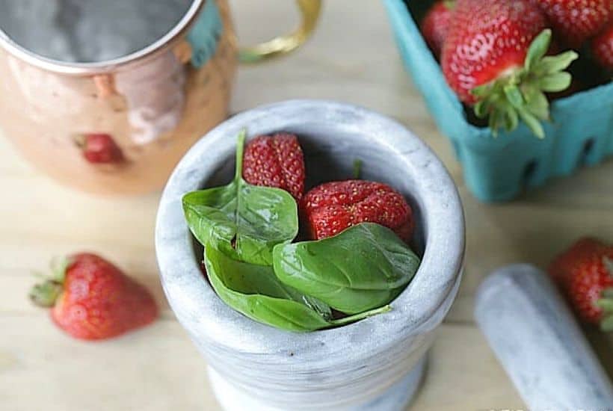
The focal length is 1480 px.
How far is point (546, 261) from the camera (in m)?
0.55
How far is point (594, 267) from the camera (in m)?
0.52
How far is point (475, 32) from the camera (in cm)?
51.5
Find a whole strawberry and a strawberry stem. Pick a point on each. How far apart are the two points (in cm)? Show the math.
Whole strawberry: at (94, 298), depth ≈ 52.0 cm
Strawberry stem: at (525, 89), depth ≈ 50.5 cm
Gap across the image ≈ 16.6 cm
Depth gap = 52.0 - 50.5 = 1.5 cm
Straight-line distance = sqrt(gap across the image^2 + depth gap^2) = sqrt(16.6^2 + 1.5^2) = 16.7 cm
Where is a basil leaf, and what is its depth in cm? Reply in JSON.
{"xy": [349, 267], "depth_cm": 43.8}
